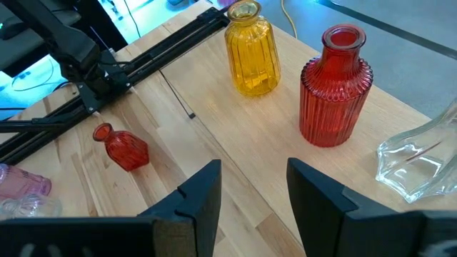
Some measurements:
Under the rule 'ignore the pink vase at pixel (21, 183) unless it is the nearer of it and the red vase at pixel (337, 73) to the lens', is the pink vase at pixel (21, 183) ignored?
yes

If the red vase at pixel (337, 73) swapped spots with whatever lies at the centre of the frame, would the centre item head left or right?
right

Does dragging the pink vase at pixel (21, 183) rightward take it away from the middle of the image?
no

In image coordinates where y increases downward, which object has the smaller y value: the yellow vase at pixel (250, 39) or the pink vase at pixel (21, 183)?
the yellow vase

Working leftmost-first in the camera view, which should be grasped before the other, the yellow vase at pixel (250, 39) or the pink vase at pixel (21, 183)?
the pink vase

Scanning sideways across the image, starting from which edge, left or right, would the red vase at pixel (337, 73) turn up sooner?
right

